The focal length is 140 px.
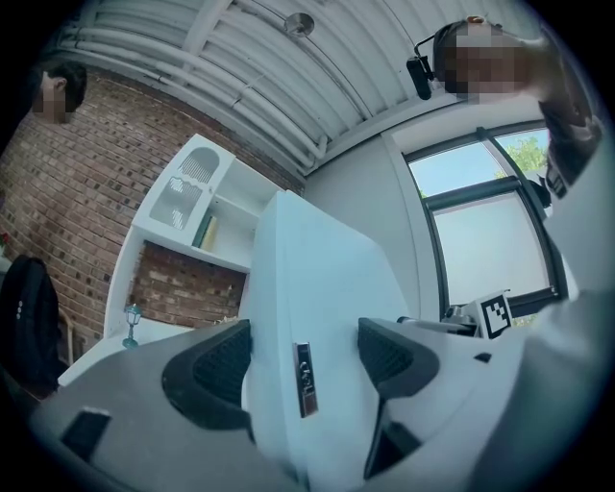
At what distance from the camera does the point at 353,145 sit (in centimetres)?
146.3

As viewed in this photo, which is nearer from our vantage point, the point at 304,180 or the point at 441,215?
the point at 441,215

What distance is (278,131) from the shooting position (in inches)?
49.34

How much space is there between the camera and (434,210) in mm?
939

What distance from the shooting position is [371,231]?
101.1 centimetres

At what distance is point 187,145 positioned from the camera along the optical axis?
61.6 cm

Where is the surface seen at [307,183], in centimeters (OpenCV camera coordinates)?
(0.4, -86.6, 190.9)

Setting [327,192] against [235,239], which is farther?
[327,192]

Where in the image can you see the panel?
[316, 280]

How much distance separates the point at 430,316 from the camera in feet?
1.86

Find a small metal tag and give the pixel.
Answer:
(304, 378)

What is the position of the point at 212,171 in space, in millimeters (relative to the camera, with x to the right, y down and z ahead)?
(-571, -448, 729)

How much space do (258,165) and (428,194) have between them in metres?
1.73

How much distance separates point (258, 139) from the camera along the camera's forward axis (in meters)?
1.38

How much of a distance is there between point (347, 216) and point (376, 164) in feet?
1.96

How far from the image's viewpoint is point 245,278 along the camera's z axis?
42.94 inches

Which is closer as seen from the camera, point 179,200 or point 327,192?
point 179,200

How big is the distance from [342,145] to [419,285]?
1.63 meters

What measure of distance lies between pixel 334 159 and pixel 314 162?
0.30m
